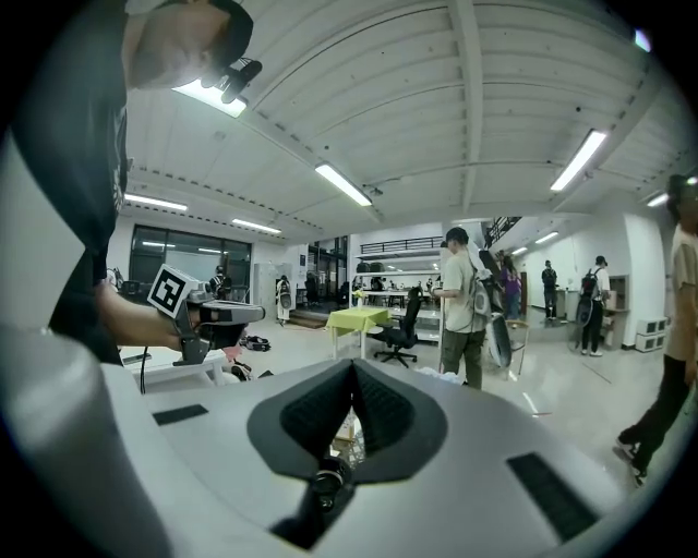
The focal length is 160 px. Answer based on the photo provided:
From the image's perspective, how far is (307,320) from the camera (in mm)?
4522

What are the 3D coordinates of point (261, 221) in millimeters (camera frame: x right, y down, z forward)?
(-2424, -1557, 3928)

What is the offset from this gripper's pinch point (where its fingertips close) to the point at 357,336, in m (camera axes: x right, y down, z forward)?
(0.114, 1.204, 3.478)

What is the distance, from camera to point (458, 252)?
4.455ft

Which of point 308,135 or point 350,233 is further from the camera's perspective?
point 350,233

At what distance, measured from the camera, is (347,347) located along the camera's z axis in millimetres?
2950

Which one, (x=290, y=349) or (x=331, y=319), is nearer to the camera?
(x=331, y=319)

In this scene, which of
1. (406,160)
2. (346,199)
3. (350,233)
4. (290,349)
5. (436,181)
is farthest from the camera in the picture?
(350,233)

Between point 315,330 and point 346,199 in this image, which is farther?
point 315,330

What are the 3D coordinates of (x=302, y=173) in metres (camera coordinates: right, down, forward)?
(-0.775, -1.661, 2.254)

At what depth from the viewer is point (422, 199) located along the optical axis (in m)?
3.002

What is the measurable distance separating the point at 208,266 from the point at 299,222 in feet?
10.100

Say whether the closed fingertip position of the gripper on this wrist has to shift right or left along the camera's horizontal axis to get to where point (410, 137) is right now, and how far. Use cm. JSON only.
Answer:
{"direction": "right", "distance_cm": 69.3}

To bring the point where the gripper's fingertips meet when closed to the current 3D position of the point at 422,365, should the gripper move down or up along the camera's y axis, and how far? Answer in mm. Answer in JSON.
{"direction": "down", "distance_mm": 1179}

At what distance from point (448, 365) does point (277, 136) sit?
9.423 feet

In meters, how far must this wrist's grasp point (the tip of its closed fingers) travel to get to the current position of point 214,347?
0.297

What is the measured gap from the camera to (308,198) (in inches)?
120.76

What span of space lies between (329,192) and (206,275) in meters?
4.306

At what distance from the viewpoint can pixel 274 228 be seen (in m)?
3.936

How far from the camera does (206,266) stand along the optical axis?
3960mm

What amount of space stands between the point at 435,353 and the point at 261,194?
428.6 centimetres

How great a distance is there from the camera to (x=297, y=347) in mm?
2877

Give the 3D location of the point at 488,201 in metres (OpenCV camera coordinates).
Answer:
(2.783, -1.629, 2.629)

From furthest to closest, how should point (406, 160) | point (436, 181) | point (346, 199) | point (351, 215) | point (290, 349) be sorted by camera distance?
point (351, 215), point (346, 199), point (290, 349), point (436, 181), point (406, 160)

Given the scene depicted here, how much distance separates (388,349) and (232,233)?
5.313 metres

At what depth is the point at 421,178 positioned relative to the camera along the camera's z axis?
7.552 ft

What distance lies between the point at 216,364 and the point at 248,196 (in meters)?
3.248
